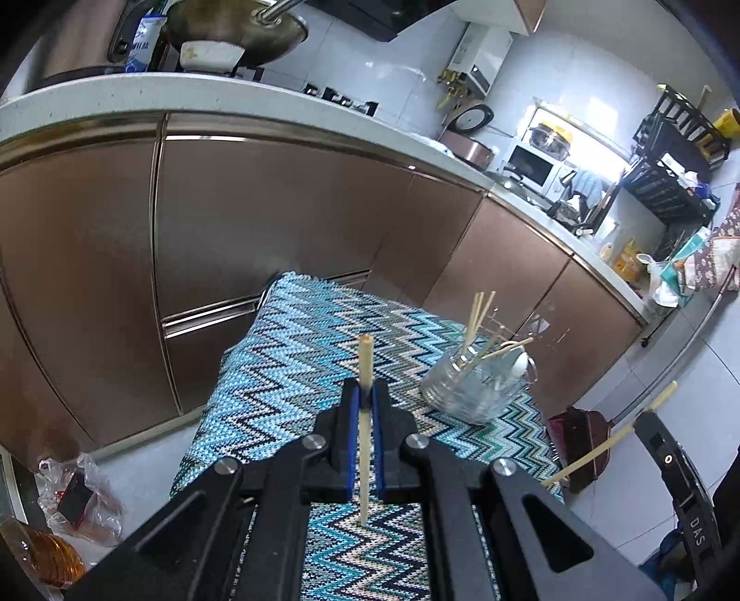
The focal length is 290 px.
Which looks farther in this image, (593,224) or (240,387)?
(593,224)

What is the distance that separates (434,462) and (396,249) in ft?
2.69

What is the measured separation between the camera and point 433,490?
6.0cm

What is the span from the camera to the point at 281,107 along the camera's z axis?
0.31 meters

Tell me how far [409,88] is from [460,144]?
431 mm

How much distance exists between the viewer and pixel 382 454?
7.7 cm

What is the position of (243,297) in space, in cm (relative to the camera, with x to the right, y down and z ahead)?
(-24.3, -2.6, 52.5)

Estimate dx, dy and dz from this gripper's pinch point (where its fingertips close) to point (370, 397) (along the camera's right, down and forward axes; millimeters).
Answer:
(2, 4, -8)

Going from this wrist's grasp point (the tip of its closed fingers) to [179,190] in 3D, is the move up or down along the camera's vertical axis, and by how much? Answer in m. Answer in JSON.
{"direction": "up", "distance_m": 0.195}

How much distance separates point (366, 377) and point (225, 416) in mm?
265

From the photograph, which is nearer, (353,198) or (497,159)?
(353,198)

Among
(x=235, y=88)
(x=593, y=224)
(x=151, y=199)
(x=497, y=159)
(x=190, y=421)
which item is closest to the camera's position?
(x=235, y=88)

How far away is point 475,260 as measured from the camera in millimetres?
1197

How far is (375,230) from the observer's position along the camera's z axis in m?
0.70

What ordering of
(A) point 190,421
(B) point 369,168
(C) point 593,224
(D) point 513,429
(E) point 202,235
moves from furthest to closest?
(C) point 593,224 > (A) point 190,421 > (B) point 369,168 > (D) point 513,429 > (E) point 202,235

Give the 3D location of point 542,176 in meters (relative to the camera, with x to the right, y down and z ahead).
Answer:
(1.015, -0.774, 1.270)

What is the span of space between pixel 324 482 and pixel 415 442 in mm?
30

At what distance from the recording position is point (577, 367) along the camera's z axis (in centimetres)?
97.9

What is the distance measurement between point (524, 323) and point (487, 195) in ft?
1.91

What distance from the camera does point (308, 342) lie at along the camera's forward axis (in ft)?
1.48

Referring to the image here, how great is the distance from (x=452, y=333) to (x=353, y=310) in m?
0.23

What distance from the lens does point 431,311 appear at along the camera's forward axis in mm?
1416

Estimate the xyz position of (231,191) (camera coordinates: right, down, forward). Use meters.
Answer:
(-0.198, -0.175, 0.356)

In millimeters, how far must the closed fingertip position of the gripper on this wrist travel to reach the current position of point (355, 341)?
363

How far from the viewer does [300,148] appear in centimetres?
38.7

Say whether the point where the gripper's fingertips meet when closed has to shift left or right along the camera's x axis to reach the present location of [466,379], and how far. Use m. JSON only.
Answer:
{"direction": "right", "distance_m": 0.145}

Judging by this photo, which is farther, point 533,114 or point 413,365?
point 533,114
